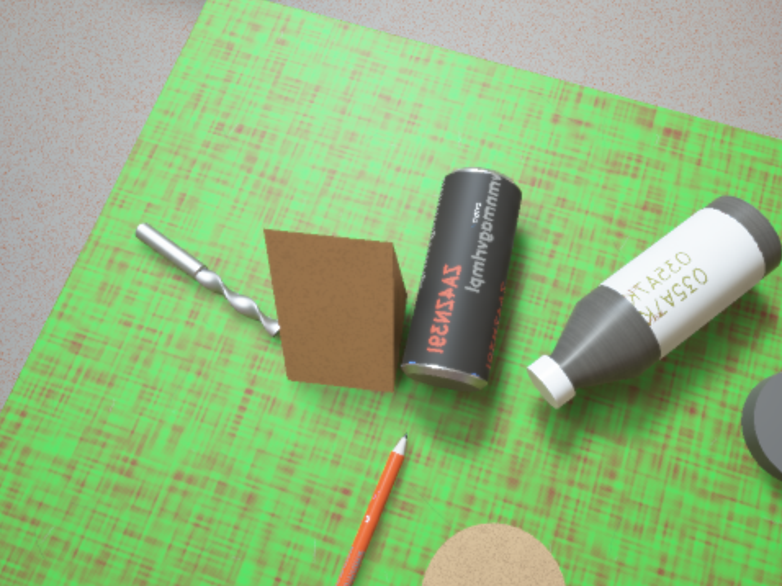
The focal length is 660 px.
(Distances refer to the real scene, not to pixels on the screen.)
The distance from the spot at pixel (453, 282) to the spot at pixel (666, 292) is 12.3 cm.
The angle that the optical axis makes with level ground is 73 degrees.
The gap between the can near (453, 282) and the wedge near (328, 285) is 0.6 cm.
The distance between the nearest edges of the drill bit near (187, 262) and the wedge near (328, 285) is 0.7 cm.
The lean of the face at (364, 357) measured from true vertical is 34 degrees.
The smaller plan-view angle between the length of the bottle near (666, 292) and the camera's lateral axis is 35 degrees.
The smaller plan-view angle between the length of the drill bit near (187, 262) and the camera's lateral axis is 37 degrees.
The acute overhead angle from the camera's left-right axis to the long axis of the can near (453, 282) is 77 degrees.
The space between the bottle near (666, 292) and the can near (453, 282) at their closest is 2.1 cm.
